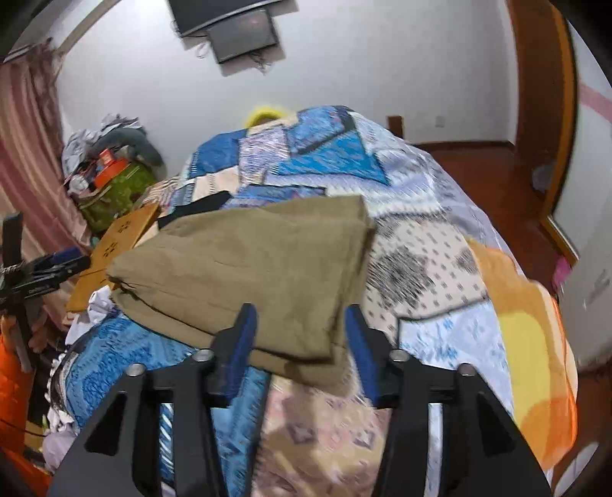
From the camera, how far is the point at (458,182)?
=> 1216 mm from the camera.
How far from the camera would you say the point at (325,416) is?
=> Its depth is about 140 mm.
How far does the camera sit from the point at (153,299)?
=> Roughly 220 mm from the viewpoint.
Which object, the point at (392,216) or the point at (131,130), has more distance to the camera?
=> The farther one is the point at (131,130).
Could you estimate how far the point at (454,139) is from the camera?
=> Around 1443 mm.
